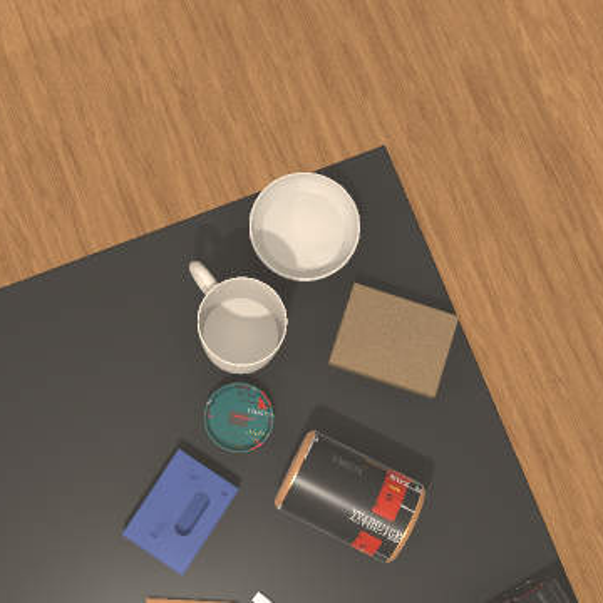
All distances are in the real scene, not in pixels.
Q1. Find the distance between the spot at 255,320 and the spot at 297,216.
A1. Roughly 4.1 in

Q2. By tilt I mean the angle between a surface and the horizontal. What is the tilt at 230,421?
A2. Roughly 0 deg

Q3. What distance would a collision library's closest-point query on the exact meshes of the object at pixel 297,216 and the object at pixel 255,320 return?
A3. Roughly 1.0 in

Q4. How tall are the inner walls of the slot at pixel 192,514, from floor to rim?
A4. Roughly 0.6 in

